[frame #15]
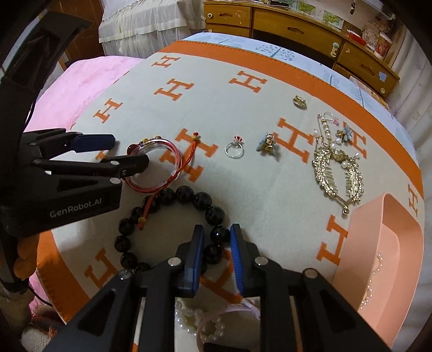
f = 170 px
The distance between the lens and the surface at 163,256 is 12.3 cm.
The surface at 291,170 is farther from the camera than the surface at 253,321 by 4.7 cm.
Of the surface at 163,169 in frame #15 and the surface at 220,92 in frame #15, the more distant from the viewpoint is the surface at 220,92 in frame #15.
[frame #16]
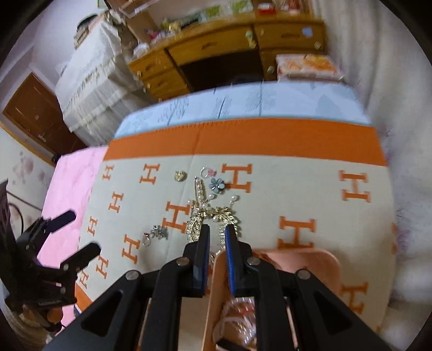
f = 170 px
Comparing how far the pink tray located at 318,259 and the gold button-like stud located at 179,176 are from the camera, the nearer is the pink tray.
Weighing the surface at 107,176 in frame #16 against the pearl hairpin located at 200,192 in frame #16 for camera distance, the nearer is the pearl hairpin located at 200,192 in frame #16.
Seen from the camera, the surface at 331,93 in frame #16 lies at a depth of 23.2 cm.
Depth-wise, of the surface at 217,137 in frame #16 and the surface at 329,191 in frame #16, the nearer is the surface at 329,191 in frame #16.
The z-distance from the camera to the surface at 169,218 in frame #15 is 13.4 cm.
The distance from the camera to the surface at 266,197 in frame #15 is 13.8 cm.
